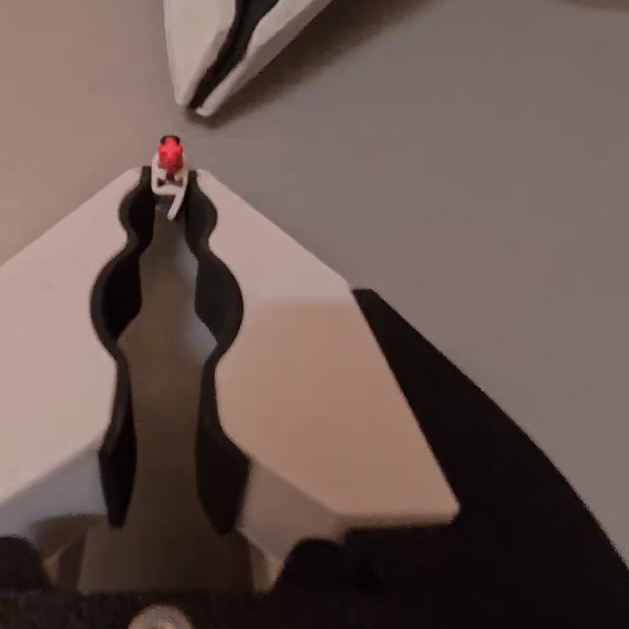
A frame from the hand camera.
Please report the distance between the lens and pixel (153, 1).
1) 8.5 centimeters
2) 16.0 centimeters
2) 16.0 centimeters
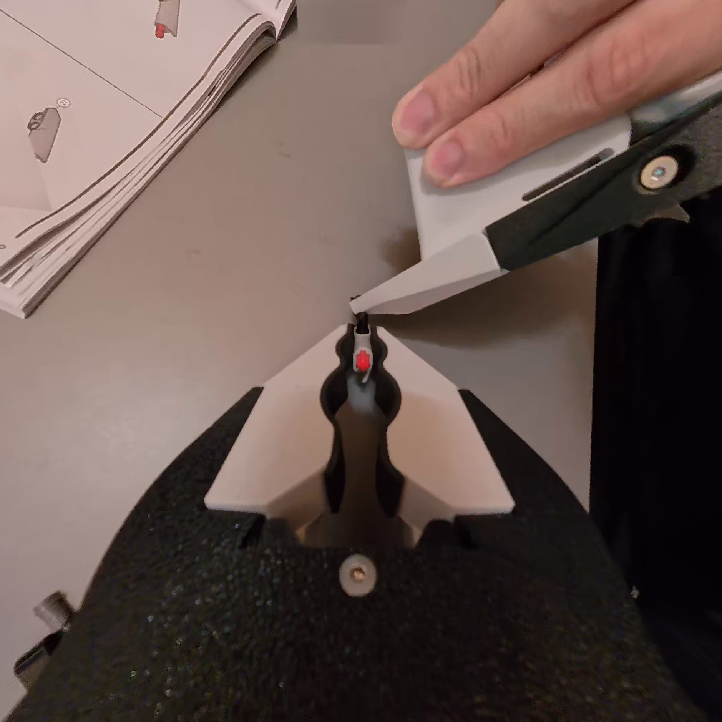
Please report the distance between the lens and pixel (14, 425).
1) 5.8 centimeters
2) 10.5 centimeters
2) 10.5 centimeters
